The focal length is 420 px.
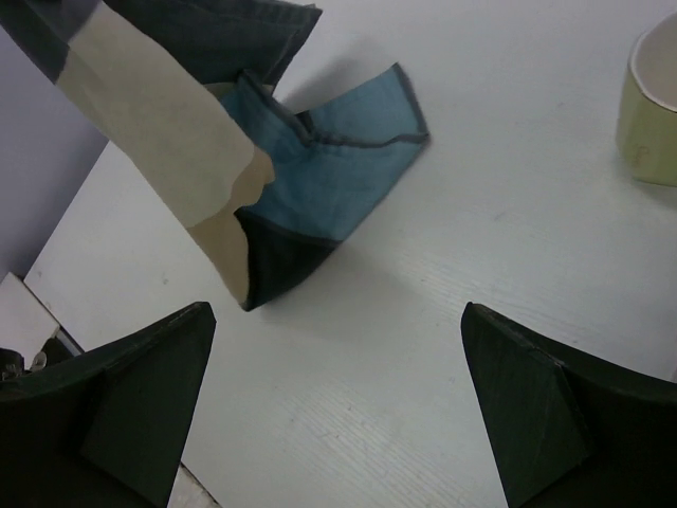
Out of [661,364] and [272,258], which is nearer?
[661,364]

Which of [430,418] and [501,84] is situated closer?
[430,418]

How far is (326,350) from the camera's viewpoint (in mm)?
393

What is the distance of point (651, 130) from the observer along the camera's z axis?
0.846ft

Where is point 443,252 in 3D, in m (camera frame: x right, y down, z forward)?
(0.098, 0.000, 0.374)

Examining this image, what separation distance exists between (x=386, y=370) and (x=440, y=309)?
71 mm

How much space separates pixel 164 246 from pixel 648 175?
50.8 cm

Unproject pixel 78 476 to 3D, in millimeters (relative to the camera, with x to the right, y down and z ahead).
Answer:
(-46, 40, 74)

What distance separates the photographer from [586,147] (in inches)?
13.72

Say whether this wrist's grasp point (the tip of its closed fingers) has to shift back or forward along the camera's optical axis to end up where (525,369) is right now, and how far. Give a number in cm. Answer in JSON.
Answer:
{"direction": "back", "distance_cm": 5.3}

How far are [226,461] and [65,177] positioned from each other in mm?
553

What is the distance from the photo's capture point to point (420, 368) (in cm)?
35.1

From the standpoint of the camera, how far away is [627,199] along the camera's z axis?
323 millimetres

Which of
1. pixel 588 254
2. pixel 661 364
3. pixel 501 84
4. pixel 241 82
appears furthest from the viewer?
pixel 241 82

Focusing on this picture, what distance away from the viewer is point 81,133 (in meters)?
0.679

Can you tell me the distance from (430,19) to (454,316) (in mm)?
334

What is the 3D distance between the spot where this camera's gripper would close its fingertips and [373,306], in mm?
242

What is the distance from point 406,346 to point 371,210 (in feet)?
0.449

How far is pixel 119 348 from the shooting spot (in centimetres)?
9.8

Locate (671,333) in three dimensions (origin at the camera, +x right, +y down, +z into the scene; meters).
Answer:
(0.234, 0.057, 0.286)

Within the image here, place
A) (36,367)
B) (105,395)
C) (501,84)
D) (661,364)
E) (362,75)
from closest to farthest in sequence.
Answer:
1. (105,395)
2. (661,364)
3. (501,84)
4. (362,75)
5. (36,367)

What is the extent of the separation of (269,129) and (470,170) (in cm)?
21.7

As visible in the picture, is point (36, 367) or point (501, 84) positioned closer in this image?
point (501, 84)

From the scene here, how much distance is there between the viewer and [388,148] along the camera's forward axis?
0.425 metres

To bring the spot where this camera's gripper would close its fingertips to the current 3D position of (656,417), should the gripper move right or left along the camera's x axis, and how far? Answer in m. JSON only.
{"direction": "right", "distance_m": 0.044}

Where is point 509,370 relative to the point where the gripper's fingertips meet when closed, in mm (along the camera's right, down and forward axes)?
(44, 9, -44)

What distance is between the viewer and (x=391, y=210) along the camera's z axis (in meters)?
0.409
